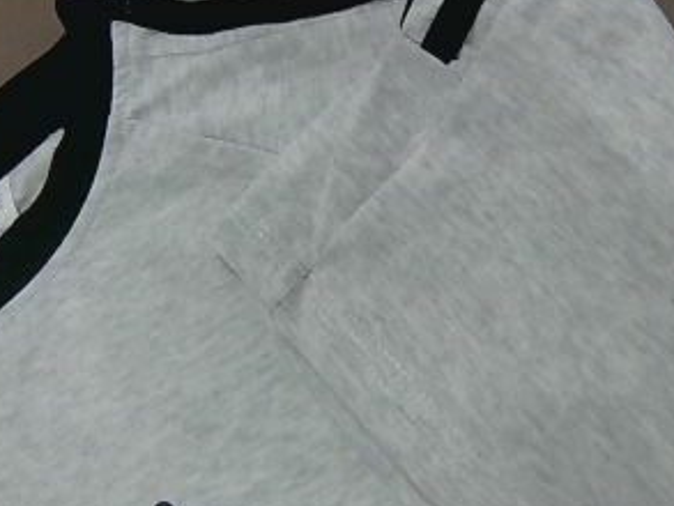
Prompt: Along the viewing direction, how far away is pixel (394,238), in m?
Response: 0.308 meters

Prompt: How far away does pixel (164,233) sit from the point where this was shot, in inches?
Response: 13.9 inches

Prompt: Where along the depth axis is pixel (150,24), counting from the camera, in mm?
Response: 357 millimeters

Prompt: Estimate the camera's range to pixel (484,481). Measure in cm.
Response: 29.0 centimeters

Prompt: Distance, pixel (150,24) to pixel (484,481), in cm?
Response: 18.4 centimeters

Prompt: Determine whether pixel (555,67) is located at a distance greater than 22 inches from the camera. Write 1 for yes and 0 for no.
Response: 0

